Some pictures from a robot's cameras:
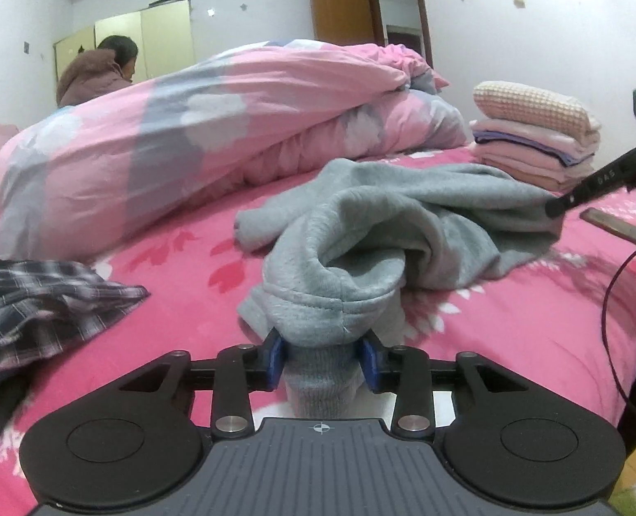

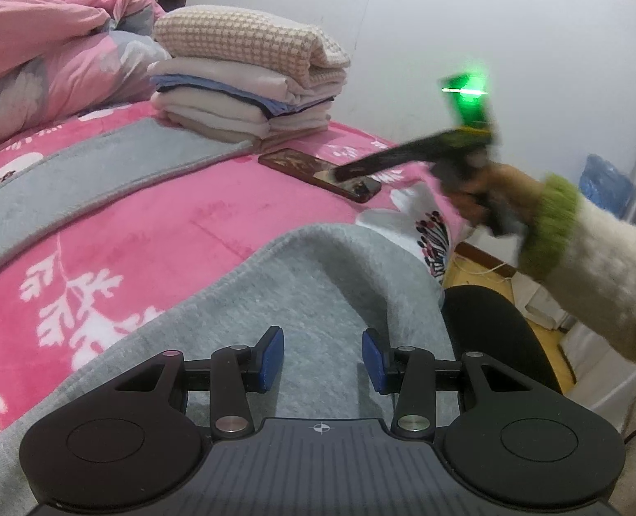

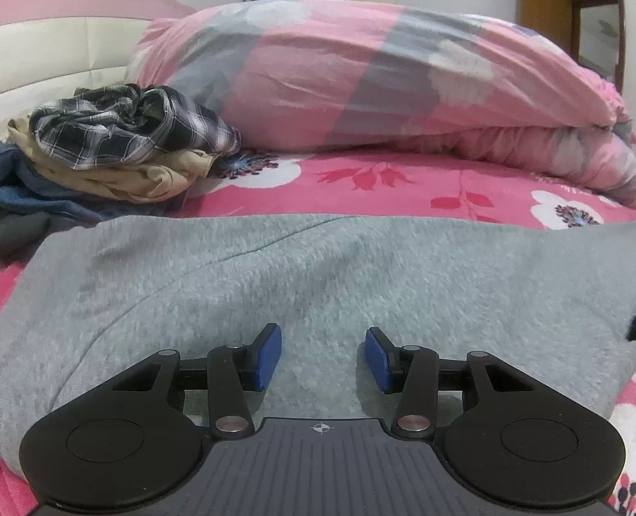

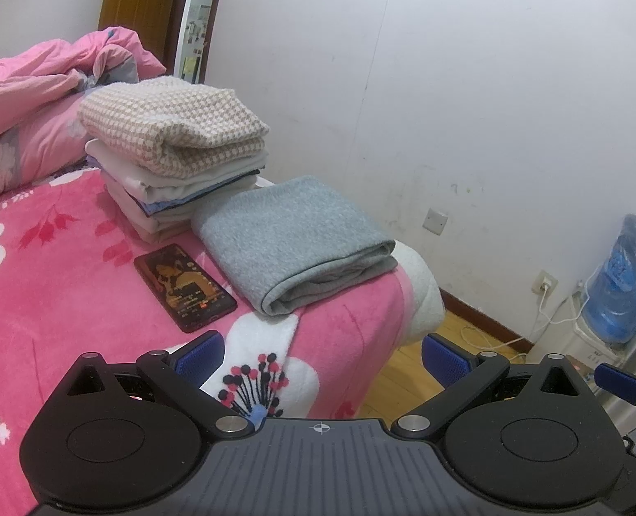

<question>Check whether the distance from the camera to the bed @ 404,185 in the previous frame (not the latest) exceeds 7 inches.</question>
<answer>yes</answer>
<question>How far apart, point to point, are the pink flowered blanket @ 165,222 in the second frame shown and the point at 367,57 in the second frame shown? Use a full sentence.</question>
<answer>The actual distance between the pink flowered blanket @ 165,222 in the second frame shown and the point at 367,57 in the second frame shown is close to 51.4 inches.</answer>
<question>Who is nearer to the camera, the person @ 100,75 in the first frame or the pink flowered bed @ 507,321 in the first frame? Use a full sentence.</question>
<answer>Between the pink flowered bed @ 507,321 in the first frame and the person @ 100,75 in the first frame, the nearer to the camera turns out to be the pink flowered bed.</answer>
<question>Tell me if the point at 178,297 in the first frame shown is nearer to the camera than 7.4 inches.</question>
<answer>no</answer>
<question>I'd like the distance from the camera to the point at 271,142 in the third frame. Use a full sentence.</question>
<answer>The point at 271,142 in the third frame lies at roughly 18.6 inches from the camera.</answer>
